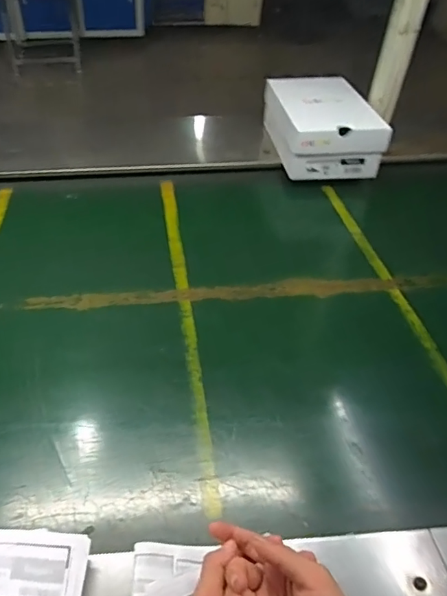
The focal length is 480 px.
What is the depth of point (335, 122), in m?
1.016
